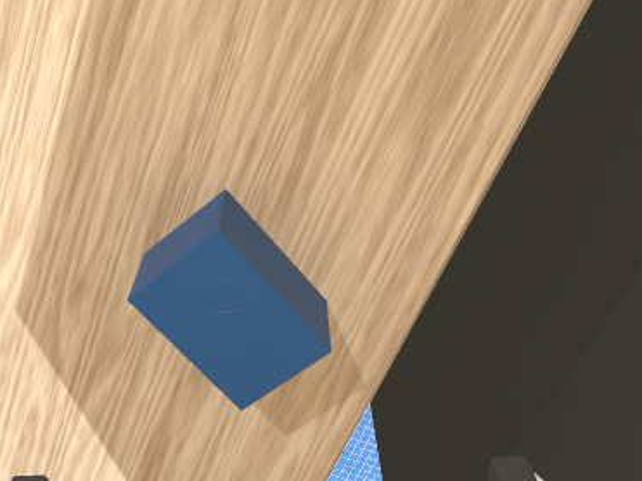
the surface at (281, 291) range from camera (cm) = 22
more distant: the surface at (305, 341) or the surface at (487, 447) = surface at (487, 447)
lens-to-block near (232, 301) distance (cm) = 21
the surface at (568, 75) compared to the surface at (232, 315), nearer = surface at (232, 315)
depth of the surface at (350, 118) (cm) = 23
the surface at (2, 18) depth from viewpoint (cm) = 21
